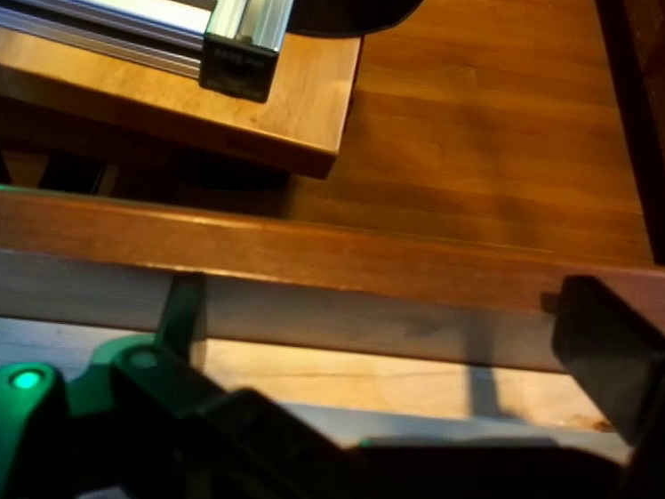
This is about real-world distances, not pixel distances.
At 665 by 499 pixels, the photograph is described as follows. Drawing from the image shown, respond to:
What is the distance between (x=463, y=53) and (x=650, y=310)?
53.87 inches

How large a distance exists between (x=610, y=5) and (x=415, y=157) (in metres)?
0.702

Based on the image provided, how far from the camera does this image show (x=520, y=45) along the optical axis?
1.507 metres

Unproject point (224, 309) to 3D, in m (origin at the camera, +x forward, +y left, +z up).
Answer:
(0.172, 0.029, -0.016)

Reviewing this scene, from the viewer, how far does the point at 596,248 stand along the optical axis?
1285 mm

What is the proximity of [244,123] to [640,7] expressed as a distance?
146.8cm

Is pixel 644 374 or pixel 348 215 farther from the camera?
pixel 348 215

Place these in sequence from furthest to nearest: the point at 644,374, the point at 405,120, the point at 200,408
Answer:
the point at 405,120 → the point at 644,374 → the point at 200,408

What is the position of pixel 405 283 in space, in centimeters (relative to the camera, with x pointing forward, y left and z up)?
(16.6, -1.8, -0.8)

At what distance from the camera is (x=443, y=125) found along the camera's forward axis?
133.9cm

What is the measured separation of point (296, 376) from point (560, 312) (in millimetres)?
74

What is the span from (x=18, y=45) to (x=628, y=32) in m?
1.525

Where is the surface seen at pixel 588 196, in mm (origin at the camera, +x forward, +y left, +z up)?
(1340, -492, 105)

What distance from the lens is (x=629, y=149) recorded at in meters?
1.427

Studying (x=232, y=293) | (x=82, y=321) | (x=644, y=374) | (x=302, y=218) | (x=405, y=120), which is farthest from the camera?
(x=405, y=120)

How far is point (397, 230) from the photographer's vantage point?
47.15 inches

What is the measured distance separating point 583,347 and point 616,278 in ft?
0.097

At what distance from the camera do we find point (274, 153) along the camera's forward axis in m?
0.347

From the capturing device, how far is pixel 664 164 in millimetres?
1370

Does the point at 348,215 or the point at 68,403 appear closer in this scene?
the point at 68,403

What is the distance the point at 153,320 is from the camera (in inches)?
7.12

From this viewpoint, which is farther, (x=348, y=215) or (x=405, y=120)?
(x=405, y=120)

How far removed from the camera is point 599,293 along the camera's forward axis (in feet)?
0.504
